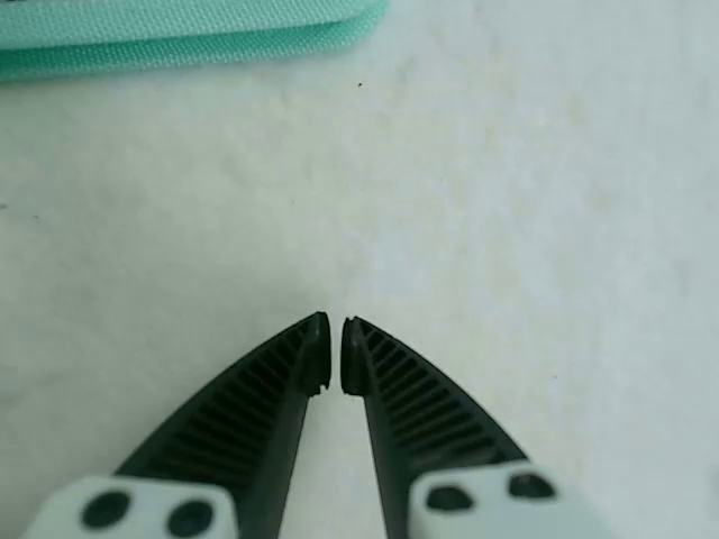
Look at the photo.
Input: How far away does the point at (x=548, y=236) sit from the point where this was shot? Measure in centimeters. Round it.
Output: ~16 cm
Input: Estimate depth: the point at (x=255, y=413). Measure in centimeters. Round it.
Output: ~10 cm
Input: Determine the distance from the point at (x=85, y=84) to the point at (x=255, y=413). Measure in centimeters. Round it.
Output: ~11 cm
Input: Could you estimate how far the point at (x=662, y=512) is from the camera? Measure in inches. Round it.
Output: ~7 in
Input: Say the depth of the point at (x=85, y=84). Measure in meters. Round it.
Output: ~0.15 m
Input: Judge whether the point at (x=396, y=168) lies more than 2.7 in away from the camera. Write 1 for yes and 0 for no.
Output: 1
